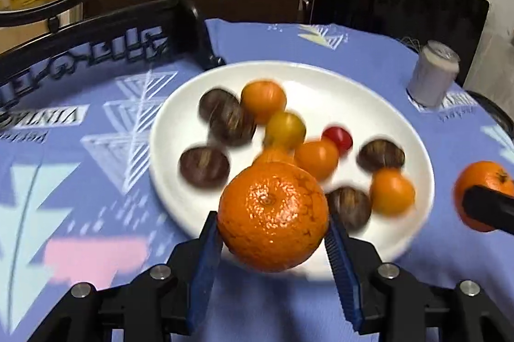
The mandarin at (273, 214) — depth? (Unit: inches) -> 4.0 inches
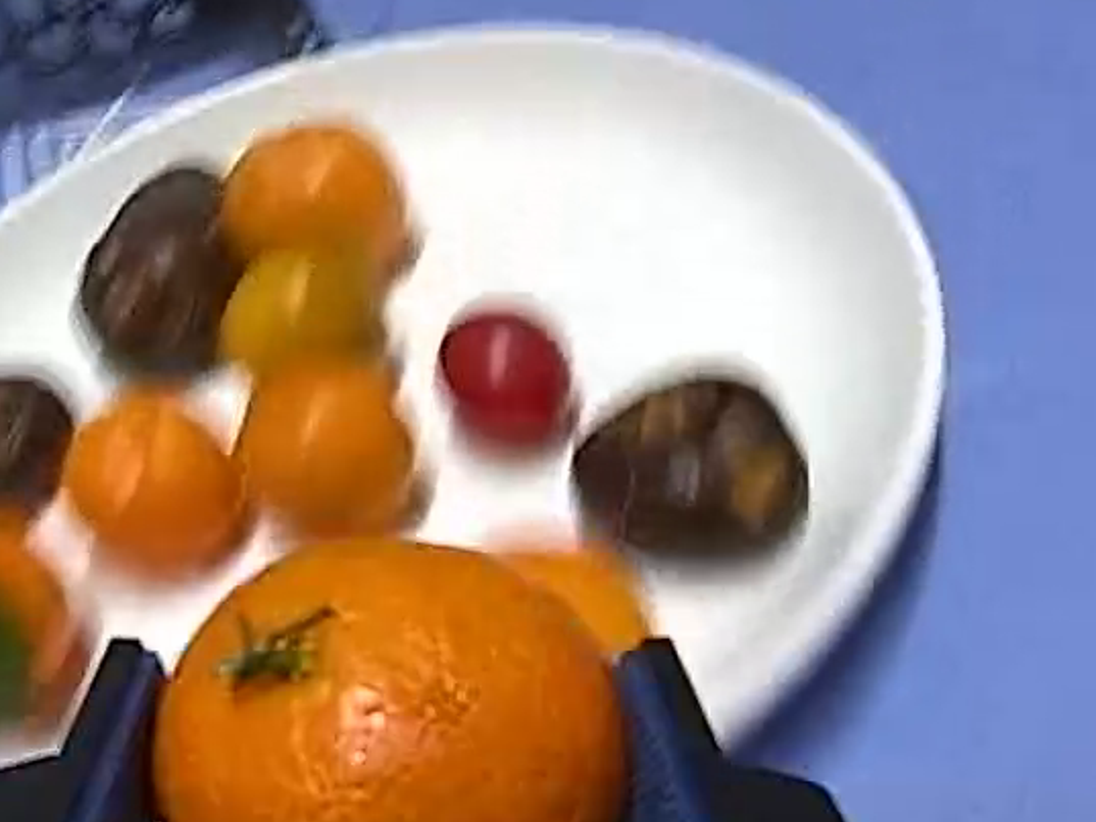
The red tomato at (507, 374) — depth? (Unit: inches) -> 9.9 inches
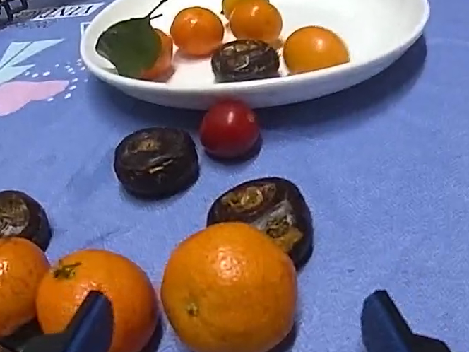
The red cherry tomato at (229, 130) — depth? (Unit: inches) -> 8.3 inches
